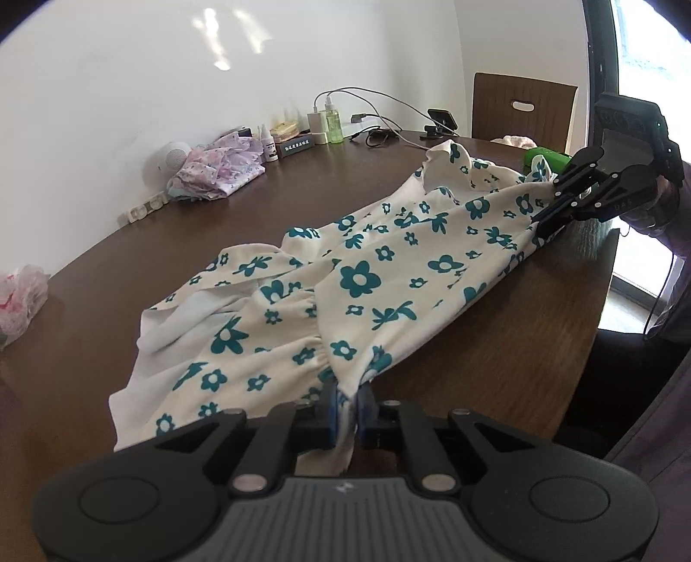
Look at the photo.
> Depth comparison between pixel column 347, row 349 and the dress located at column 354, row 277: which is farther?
The dress located at column 354, row 277.
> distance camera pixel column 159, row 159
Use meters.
0.556 m.
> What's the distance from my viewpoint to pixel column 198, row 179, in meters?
0.504 m.
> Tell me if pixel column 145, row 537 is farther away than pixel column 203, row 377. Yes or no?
No.
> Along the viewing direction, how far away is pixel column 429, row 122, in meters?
1.115 m.
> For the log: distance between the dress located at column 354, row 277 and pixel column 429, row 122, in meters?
1.203 m.
